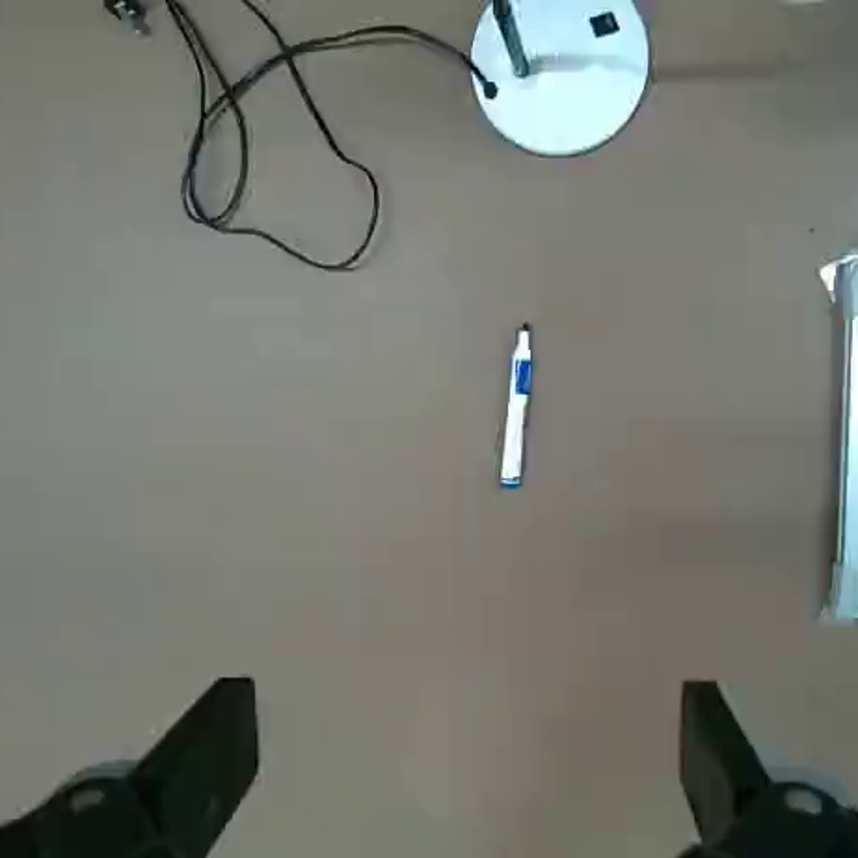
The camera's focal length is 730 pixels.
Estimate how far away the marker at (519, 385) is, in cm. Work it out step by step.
True span ≈ 13.6 cm
Edge pixels: (510, 487), (525, 324)
Span in the image = sqrt((525 - 510)^2 + (487 - 324)^2) = 164 px
Depth = focal length * true span / span in the image = 730 * 13.6 / 164 = 60.5 cm
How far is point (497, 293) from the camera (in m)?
0.595
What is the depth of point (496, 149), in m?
0.580
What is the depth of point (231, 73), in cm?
58.0
